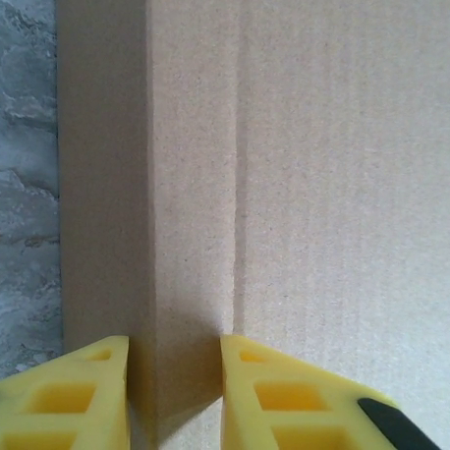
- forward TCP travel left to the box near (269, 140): 26 mm.
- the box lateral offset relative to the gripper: Right by 23 mm.
